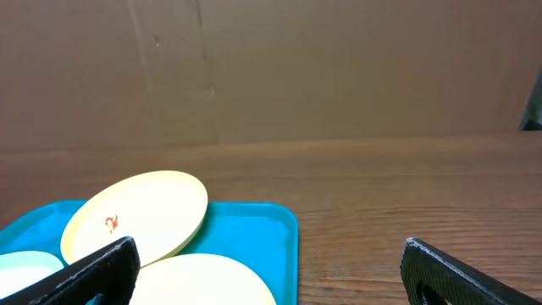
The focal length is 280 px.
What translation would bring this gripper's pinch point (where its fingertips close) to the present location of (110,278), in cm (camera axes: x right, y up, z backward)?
(-4.6, -0.2, 1.6)

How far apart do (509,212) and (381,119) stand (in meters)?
0.28

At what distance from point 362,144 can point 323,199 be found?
0.711 ft

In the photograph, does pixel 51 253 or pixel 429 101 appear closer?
pixel 51 253

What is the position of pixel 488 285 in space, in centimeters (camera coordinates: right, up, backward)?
(4.9, -3.0, -6.1)

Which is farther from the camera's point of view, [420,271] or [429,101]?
[429,101]

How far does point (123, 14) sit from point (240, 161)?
37.4 centimetres

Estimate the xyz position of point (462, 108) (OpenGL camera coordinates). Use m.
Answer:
(0.402, 0.088, -0.563)

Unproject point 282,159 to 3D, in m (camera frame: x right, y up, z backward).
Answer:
(0.028, -0.016, -0.546)

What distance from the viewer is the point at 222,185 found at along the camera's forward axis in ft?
1.57

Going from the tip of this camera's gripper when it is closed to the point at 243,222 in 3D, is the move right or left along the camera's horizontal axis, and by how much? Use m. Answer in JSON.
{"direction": "left", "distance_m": 0.035}

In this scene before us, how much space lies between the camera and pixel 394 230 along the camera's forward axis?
1.147ft

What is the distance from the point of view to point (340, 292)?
277 mm

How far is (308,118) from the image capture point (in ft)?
1.97

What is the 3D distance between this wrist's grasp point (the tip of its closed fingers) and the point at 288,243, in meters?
0.26

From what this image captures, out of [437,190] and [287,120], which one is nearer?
[437,190]

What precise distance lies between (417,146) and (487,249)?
272 millimetres

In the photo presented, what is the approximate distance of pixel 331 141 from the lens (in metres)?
0.60

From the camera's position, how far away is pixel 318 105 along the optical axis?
58.6 centimetres

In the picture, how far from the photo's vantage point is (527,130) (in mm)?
573

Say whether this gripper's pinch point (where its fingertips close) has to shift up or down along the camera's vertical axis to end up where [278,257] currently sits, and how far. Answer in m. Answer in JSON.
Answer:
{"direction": "down", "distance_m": 0.089}

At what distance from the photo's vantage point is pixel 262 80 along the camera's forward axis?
0.57 meters

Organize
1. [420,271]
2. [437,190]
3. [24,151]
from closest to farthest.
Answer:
[420,271]
[437,190]
[24,151]

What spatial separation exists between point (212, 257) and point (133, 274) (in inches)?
8.47

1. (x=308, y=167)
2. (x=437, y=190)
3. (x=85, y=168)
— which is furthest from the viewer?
(x=85, y=168)

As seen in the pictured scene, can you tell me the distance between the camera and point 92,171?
1.857 feet

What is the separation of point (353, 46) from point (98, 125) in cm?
59.9
